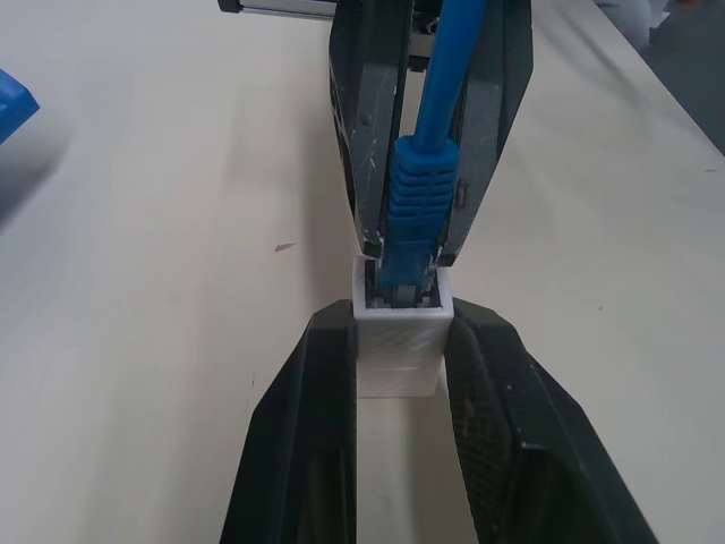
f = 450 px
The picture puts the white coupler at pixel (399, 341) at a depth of 9 centimetres.
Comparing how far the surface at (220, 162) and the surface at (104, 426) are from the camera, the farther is the surface at (220, 162).
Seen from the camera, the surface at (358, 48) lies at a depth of 8 centimetres.
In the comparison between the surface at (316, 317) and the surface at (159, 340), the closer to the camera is the surface at (316, 317).
